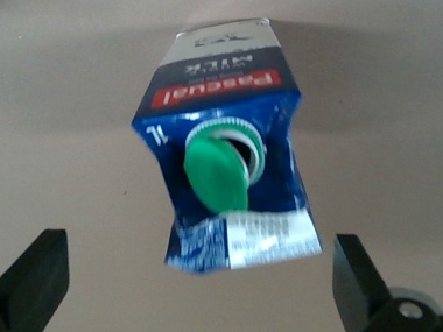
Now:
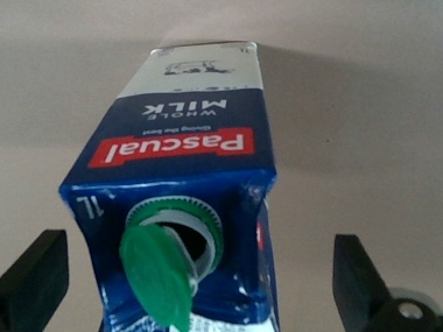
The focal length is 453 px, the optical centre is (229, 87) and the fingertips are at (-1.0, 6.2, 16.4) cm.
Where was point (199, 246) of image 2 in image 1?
[247, 153]
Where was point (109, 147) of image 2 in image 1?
[163, 94]
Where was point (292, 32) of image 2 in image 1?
[299, 6]
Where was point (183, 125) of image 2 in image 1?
[220, 73]
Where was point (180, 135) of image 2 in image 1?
[219, 80]
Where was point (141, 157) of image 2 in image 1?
[191, 97]
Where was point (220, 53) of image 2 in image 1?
[239, 27]
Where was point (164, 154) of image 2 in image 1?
[210, 93]
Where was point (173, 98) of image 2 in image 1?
[207, 59]
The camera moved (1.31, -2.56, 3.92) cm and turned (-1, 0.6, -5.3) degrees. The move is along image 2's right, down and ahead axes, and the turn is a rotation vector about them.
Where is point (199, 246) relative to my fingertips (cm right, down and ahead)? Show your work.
Same point in image 1: (247, 153)
Lens distortion: small
With the camera's turn undone = (247, 153) rotated by (1, -0.6, 5.3) degrees = (236, 146)
Shift in y = 146 − 246 = -100 px
Pixels from centre = 146 − 87 = 59 px
Depth = (focal length × move down − pixels from centre × move ahead) / shift = (453 × (-2.56) − 59 × 3.92) / (-100) = (-1159.68 − 231.28) / (-100) = -1390.96 / (-100) = 13.9 cm
Right of the camera = (x − centre x) × depth / focal length = (199 − 229) × 13.9 / 453 = -0.9 cm
Down from the camera = (y − centre y) × depth / focal length = (246 − 87) × 13.9 / 453 = 4.9 cm
Offset = (right, down, depth) − fingertips = (-0.9, 4.9, 13.9) − (-1.0, 6.2, 16.4) = (0.1, -1.3, -2.5) cm
Is that point where the fingertips would close? maybe
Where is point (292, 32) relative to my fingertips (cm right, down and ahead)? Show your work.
Same point in image 1: (299, 6)
Lens distortion: small
With the camera's turn undone = (299, 6) rotated by (1, -0.6, 5.3) degrees = (302, 5)
Shift in y = 5 − 32 = -27 px
Pixels from centre = 5 − 87 = -82 px
Depth = (focal length × move down − pixels from centre × move ahead) / shift = (453 × (-2.56) − (-82) × 3.92) / (-27) = (-1159.68 − (-321.44)) / (-27) = -838.24 / (-27) = 31.0 cm
Right of the camera = (x − centre x) × depth / focal length = (292 − 229) × 31.0 / 453 = 4.3 cm
Down from the camera = (y − centre y) × depth / focal length = (32 − 87) × 31.0 / 453 = -3.8 cm
Offset = (right, down, depth) − fingertips = (4.3, -3.8, 31.0) − (-1.0, 6.2, 16.4) = (5.3, -10.0, 14.6) cm
Is that point where the fingertips would close? no
